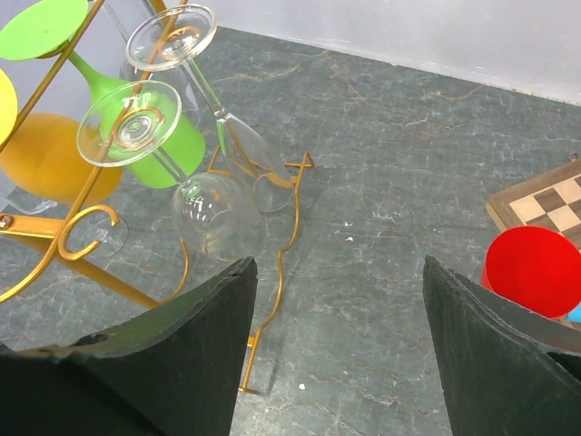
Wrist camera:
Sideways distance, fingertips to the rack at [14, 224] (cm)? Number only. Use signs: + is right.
-18.9
